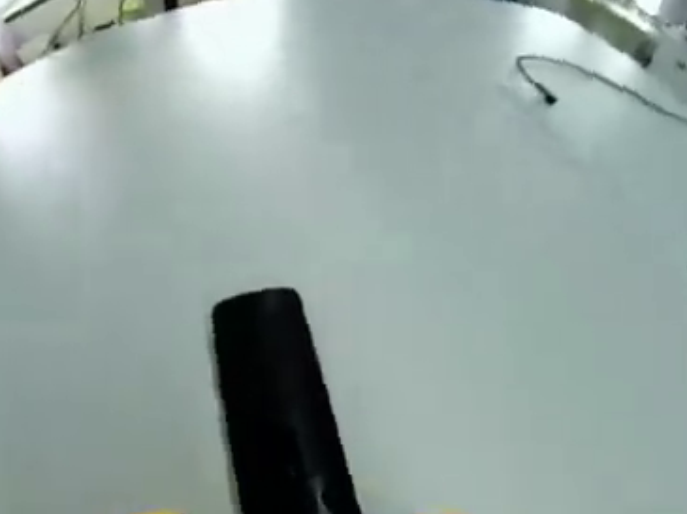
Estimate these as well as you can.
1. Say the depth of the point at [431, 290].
Approximately 18 centimeters.
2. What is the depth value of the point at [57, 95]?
Approximately 33 centimeters.
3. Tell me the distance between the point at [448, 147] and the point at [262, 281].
Approximately 16 centimeters.
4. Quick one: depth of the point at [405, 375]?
Approximately 15 centimeters.
